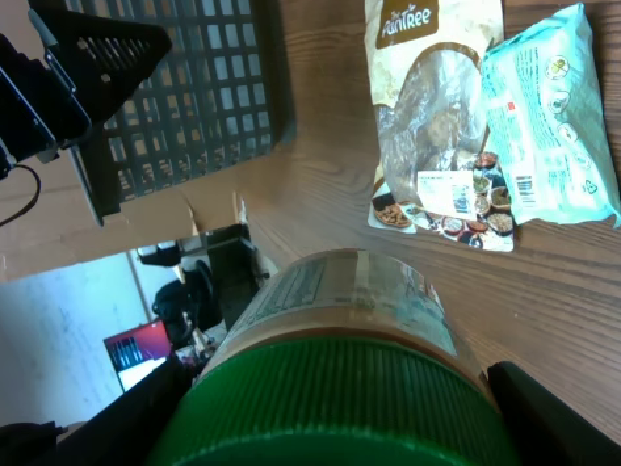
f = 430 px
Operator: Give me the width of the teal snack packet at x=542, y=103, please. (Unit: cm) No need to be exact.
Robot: approximately 7 centimetres
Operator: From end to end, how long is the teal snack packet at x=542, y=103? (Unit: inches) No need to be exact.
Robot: approximately 5 inches
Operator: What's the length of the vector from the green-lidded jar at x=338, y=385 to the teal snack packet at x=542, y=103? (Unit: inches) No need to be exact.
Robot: approximately 9 inches
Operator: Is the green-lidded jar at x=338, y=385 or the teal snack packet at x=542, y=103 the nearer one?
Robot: the green-lidded jar
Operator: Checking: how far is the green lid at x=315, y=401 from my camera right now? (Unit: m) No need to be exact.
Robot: approximately 0.06 metres
